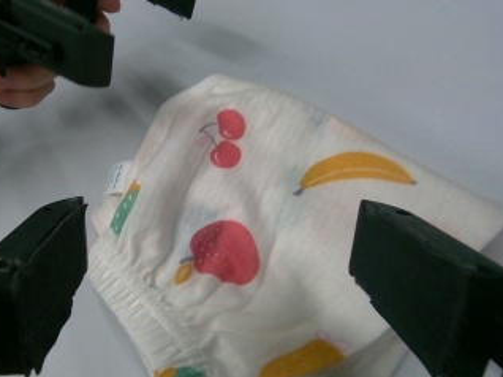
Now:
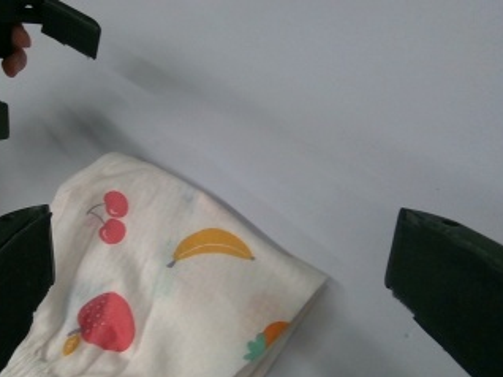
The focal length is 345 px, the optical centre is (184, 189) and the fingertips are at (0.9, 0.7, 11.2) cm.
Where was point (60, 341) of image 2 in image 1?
[171, 268]
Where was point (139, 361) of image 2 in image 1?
[267, 296]
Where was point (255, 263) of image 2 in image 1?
[417, 188]
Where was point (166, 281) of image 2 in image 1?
[294, 210]
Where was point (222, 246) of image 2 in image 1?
[368, 170]
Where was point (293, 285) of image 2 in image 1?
[476, 212]
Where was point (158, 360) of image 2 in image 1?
[293, 294]
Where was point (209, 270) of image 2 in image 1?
[351, 197]
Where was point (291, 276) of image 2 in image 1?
[472, 202]
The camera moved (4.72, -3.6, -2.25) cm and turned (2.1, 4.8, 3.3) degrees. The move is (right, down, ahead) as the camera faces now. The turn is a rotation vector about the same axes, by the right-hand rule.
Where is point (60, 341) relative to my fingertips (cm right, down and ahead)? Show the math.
Same point in image 1: (171, 268)
Lens distortion: small
With the camera's turn undone = (171, 268) rotated by (-2.1, -4.8, -3.3) degrees = (147, 283)
Disparity in x = 147 - 60 = 87 px
Pixels from centre = 147 - 184 = -37 px
Depth = (focal length × move right - pixels from centre × move ahead) / disparity = (345 × 4.72 - (-37) × (-2.25)) / 87 = (1628.4 - 83.25) / 87 = 1545.15 / 87 = 17.8 cm
Right of the camera = (x - centre x) × depth / focal length = (60 - 184) × 17.8 / 345 = -6.4 cm
Down from the camera = (y - centre y) × depth / focal length = (341 - 189) × 17.8 / 345 = 7.8 cm
From the fingertips = (right, down, depth) - fingertips = (-6.4, 7.8, 17.8) - (0.9, 0.7, 11.2) = (-7.3, 7.1, 6.6) cm
Between the fingers? no
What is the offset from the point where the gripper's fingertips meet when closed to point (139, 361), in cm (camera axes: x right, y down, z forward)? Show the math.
Same point in image 1: (267, 296)
Lens distortion: small
With the camera's turn undone = (267, 296) rotated by (-2.1, -4.8, -3.3) degrees = (244, 304)
Disparity in x = 244 - 139 = 105 px
Pixels from centre = 244 - 184 = 60 px
Depth = (focal length × move right - pixels from centre × move ahead) / disparity = (345 × 4.72 - 60 × (-2.25)) / 105 = (1628.4 - (-135)) / 105 = 1763.4 / 105 = 16.8 cm
Right of the camera = (x - centre x) × depth / focal length = (139 - 184) × 16.8 / 345 = -2.2 cm
Down from the camera = (y - centre y) × depth / focal length = (361 - 189) × 16.8 / 345 = 8.4 cm
From the fingertips = (right, down, depth) - fingertips = (-2.2, 8.4, 16.8) - (0.9, 0.7, 11.2) = (-3.1, 7.7, 5.6) cm
Between the fingers? no
